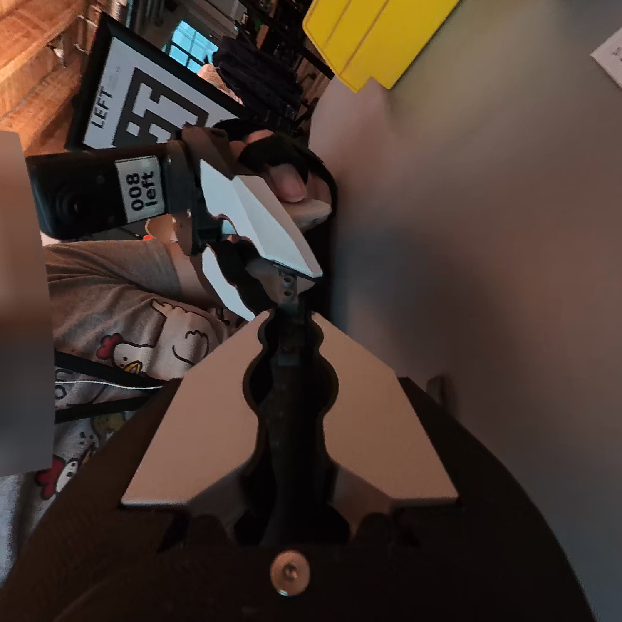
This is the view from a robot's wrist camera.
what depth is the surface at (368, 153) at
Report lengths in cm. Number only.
34.7
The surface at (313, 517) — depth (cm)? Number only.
18.8
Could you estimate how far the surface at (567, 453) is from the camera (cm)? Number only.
11.2
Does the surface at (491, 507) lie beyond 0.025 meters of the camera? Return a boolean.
true
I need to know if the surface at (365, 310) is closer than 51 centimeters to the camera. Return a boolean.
true
